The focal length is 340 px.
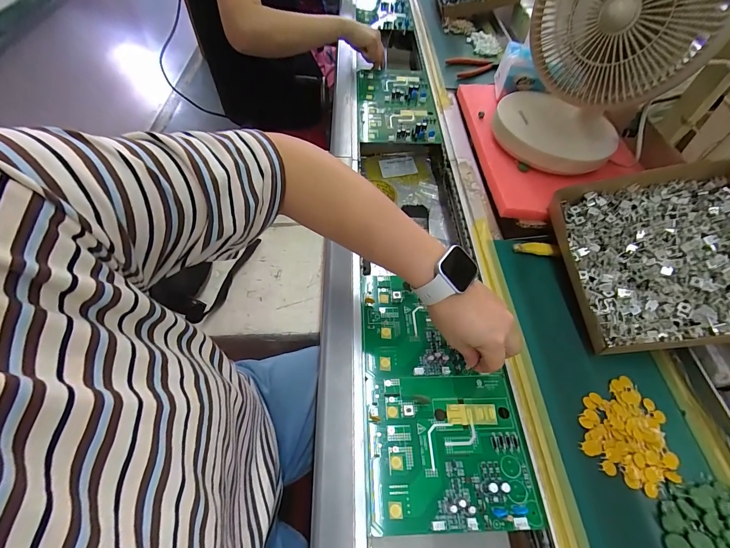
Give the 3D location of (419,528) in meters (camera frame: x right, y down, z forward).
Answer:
(0.049, 0.229, 0.302)

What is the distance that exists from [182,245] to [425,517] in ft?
1.052

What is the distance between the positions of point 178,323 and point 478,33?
3.152 feet

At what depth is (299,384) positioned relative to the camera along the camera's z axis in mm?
513

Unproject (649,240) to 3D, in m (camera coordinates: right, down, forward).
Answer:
(0.349, -0.042, 0.412)

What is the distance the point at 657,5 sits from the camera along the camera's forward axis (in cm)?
37.9

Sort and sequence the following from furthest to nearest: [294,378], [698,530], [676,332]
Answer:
1. [294,378]
2. [676,332]
3. [698,530]

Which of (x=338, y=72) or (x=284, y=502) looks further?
(x=338, y=72)

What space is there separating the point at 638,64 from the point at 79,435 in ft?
2.140

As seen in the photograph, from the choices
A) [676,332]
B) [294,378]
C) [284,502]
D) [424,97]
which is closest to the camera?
[676,332]

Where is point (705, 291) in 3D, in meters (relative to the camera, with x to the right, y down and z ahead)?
(0.376, 0.019, 0.370)

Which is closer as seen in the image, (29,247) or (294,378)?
(29,247)

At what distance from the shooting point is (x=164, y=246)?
10.27 inches

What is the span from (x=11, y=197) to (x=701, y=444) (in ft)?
1.962

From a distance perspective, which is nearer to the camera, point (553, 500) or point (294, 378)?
point (553, 500)

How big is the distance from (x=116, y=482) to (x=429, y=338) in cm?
31.0

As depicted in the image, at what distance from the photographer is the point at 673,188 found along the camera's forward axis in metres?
0.445

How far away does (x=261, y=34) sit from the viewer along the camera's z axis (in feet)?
2.216

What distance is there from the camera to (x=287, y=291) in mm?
696

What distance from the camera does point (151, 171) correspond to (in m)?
0.235

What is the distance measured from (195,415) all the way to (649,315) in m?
0.473

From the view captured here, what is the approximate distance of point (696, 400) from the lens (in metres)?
0.364

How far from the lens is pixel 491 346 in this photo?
0.315 metres
